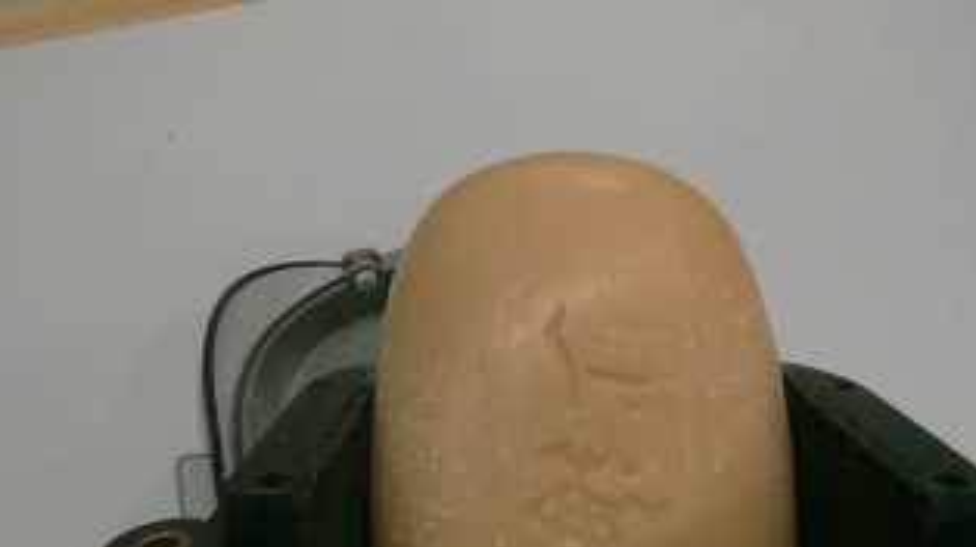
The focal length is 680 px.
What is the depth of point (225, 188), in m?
0.242
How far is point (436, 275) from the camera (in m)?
0.085
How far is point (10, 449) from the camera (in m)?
0.187
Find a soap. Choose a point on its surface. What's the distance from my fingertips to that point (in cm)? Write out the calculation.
Where the fingertips would meet: pixel (564, 411), depth ≈ 11.2 cm
Soap: pixel (582, 523), depth ≈ 7.2 cm
Forward = object depth − fingertip depth = 7.2 − 11.2 = -4.0 cm
Right of the fingertips ≈ -0.2 cm
Down from the fingertips ≈ 1.0 cm
Distance = √(forward² + right² + down²) = √((-4.0)² + (-0.2)² + 1.0²) = 4.1 cm
